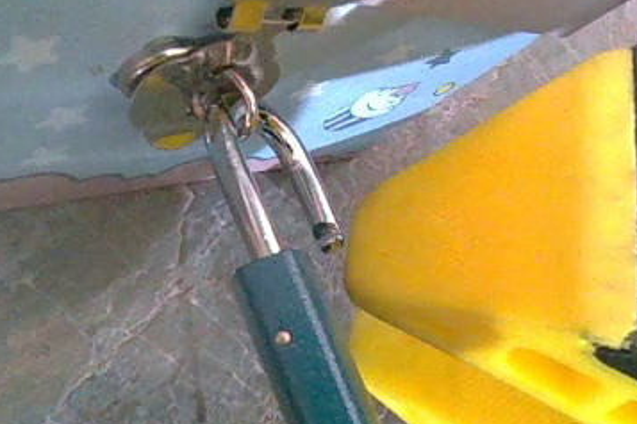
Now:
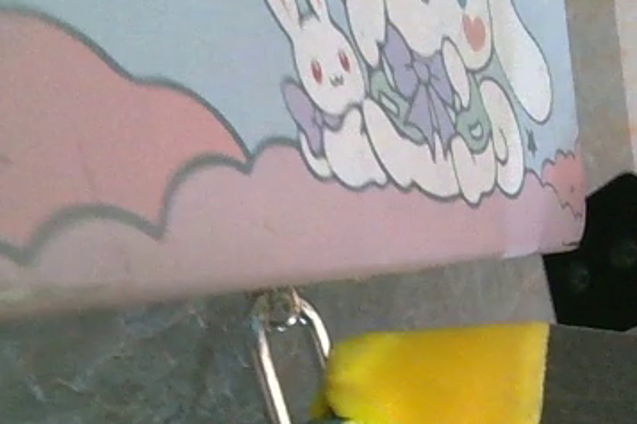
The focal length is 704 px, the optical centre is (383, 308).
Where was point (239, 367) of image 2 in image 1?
hidden
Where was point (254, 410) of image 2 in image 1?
hidden
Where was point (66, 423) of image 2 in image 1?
out of view
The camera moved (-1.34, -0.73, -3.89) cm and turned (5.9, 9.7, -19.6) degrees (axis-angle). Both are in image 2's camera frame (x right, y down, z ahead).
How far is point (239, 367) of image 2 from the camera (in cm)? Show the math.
Same point in image 1: hidden, so can't triangulate
Estimated depth: about 17.0 cm
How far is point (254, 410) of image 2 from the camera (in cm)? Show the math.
Same point in image 1: hidden, so can't triangulate
Estimated depth: about 17.2 cm
